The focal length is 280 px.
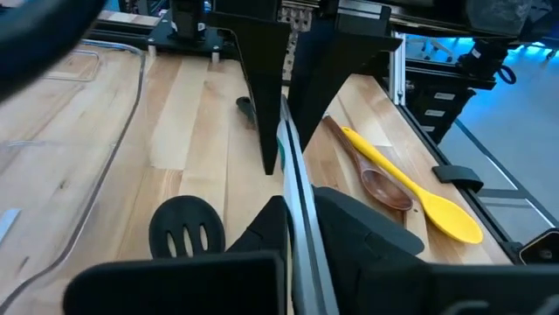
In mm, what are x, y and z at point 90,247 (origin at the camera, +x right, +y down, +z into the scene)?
(-148, 67, 217)

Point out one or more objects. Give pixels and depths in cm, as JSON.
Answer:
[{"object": "yellow spoon", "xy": [412, 186], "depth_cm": 31.1}, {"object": "wooden spoon", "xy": [379, 178], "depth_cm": 31.6}, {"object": "flat strip", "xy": [298, 218], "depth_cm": 8.5}]

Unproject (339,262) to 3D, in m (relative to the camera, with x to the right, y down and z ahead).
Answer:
(0.014, 0.025, 0.068)

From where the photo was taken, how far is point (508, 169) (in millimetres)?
1898

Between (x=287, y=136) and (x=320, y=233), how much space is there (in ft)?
0.170

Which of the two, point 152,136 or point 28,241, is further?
point 152,136

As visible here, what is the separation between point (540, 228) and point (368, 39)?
78.91 inches

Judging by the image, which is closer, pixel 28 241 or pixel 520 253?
pixel 28 241

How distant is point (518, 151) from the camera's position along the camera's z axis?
2099 mm

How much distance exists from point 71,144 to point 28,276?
14.8cm

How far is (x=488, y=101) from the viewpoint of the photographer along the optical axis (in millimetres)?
2735

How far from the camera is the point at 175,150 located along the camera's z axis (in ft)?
1.031

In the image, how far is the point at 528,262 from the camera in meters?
0.254

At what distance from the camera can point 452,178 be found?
0.342 m

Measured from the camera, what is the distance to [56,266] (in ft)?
0.664

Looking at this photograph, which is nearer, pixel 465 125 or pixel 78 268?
pixel 78 268

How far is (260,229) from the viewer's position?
0.249 ft

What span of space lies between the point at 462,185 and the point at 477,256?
10.8 centimetres
